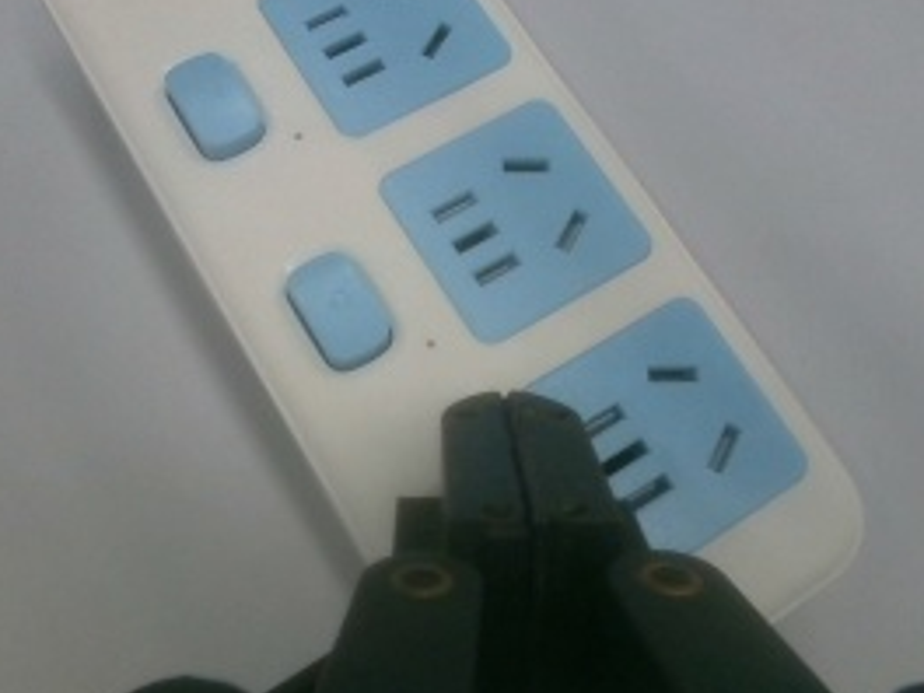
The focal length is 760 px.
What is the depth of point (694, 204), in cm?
16.1
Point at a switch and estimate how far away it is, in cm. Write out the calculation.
Pixel: (341, 309)
Endpoints: (311, 259), (370, 358)
Span in the image = √((370 - 311)² + (358 - 259)²) = 115 px
True span ≈ 1.9 cm
Distance = focal length × true span / span in the image = 760 × 1.9 / 115 = 12.6 cm
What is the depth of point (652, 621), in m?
0.066
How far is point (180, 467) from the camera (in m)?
0.141
